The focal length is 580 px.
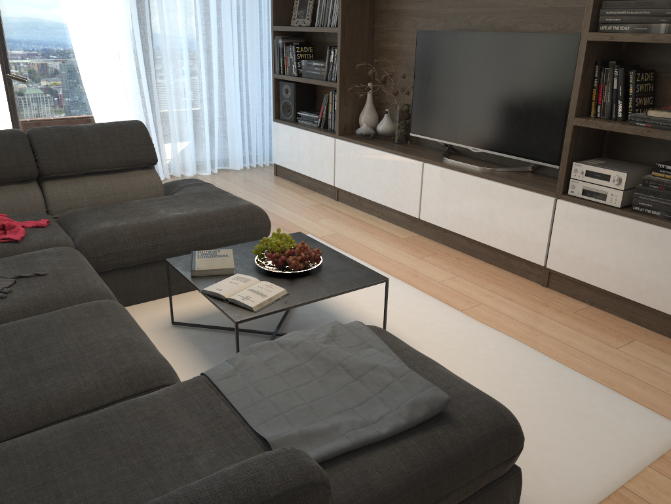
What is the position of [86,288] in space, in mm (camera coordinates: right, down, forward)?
(-905, 132, 2109)

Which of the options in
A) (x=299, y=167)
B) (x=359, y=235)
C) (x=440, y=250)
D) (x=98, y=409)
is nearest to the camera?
(x=98, y=409)

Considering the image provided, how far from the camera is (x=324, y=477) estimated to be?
0.96m

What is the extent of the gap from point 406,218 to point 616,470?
2.43 meters

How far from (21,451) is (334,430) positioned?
71cm

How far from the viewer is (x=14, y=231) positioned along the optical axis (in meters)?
2.60

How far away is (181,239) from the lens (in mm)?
2886

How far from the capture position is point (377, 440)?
1.33m

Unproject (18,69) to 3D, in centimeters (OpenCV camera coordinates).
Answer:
(-258, -148, 472)

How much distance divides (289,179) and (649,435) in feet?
12.5

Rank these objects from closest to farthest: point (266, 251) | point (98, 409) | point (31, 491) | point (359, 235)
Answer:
1. point (31, 491)
2. point (98, 409)
3. point (266, 251)
4. point (359, 235)

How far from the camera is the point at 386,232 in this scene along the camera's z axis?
13.2 ft

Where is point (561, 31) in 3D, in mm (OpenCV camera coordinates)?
(1233, -1201, 3174)

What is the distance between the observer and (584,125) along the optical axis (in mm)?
2833

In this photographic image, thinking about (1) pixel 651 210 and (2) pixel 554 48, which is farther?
(2) pixel 554 48

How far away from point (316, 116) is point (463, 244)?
74.8 inches

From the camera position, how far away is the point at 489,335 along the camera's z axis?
2663mm

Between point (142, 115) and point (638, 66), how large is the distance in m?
3.71

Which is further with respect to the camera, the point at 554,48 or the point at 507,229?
the point at 507,229

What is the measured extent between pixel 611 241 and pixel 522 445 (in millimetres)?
1649

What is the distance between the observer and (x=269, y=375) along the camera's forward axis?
1567mm

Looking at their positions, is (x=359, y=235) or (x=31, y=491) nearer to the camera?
(x=31, y=491)

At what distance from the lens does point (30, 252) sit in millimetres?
2423
